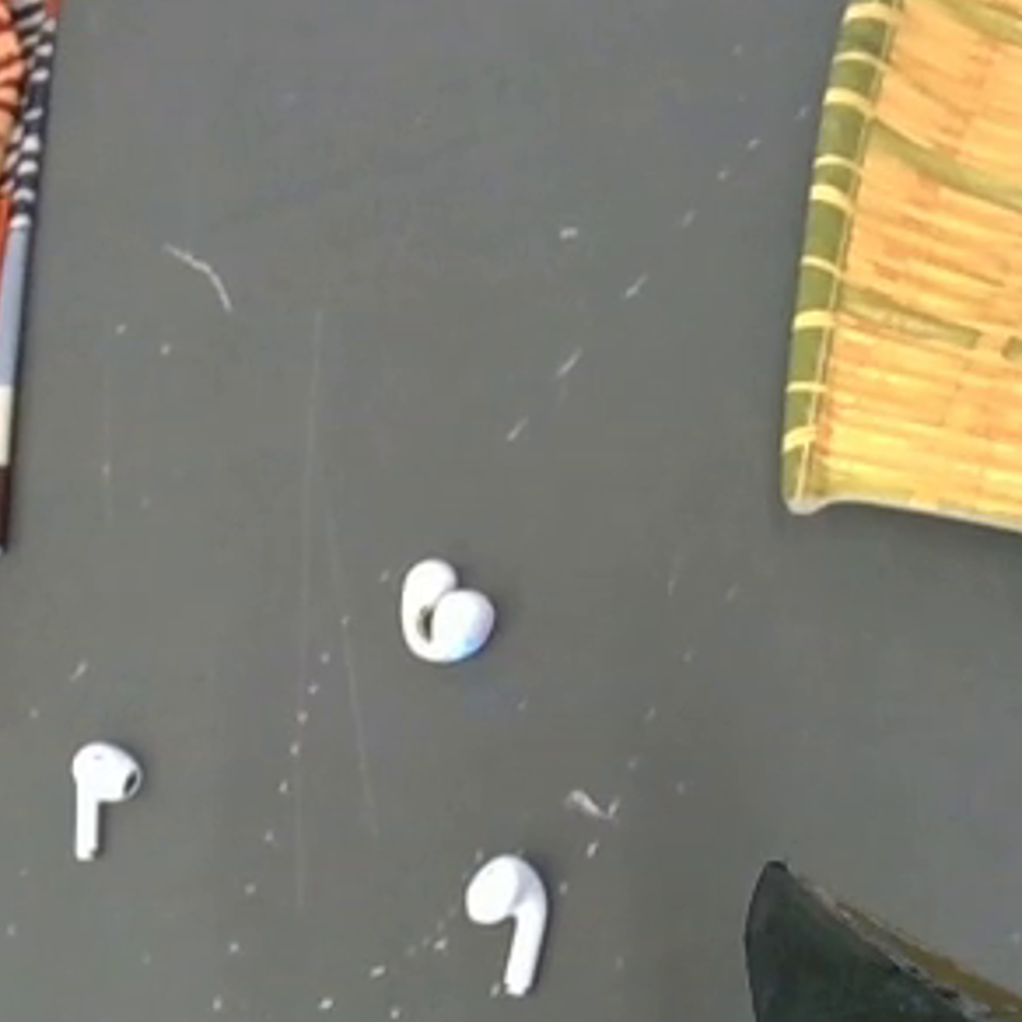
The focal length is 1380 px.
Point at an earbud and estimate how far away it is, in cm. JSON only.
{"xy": [502, 894], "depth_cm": 32.0}
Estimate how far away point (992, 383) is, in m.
0.299
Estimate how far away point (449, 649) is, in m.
0.348
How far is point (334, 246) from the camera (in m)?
0.414
